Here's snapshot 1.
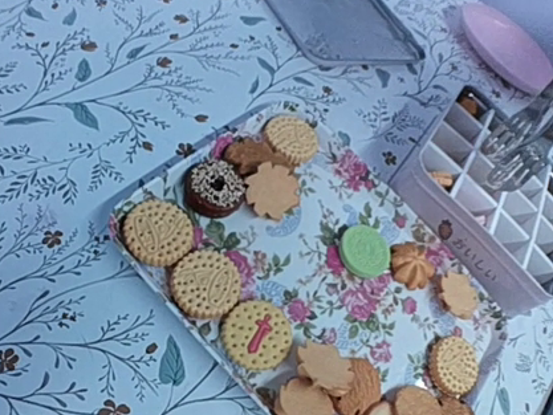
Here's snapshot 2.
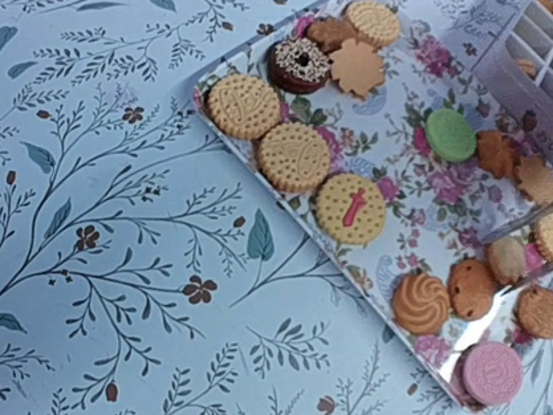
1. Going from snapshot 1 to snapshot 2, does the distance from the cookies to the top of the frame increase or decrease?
Decrease
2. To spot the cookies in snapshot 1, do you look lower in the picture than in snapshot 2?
Yes
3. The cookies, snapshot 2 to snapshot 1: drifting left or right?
Left
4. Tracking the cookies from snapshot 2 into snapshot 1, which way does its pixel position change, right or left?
Left
